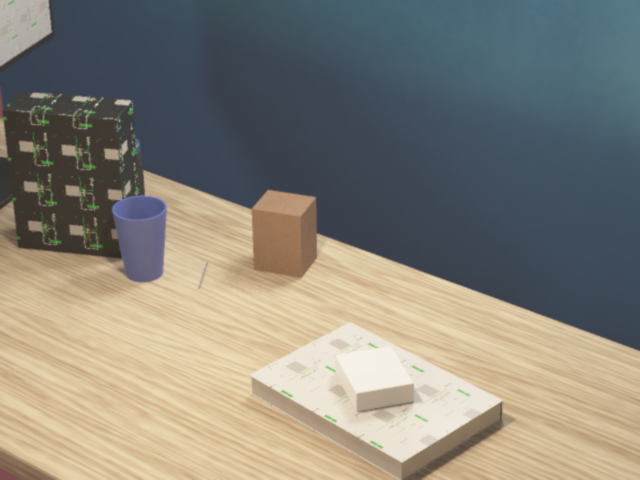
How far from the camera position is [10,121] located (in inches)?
87.55

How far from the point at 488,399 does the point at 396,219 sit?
79.6 centimetres

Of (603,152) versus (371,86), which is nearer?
(603,152)

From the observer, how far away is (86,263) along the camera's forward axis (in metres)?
2.28

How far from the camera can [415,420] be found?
1888 mm

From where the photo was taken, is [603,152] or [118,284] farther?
[603,152]

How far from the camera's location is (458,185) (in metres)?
2.58

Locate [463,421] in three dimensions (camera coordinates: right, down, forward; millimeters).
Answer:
(162, 205, 1885)

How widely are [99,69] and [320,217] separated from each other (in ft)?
1.73

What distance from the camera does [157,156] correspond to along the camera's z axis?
300.1cm

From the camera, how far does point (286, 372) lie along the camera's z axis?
1980 mm

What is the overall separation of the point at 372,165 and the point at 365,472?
35.75 inches

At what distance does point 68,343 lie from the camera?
2096 mm

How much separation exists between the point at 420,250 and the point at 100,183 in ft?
2.10

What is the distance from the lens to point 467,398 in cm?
192.6

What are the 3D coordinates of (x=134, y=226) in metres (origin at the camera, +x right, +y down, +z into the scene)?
(-0.242, -0.018, 2.177)

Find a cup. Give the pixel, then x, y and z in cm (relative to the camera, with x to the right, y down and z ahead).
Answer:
[141, 236], at (-23.3, -0.5, 218.6)

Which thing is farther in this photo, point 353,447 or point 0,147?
point 0,147
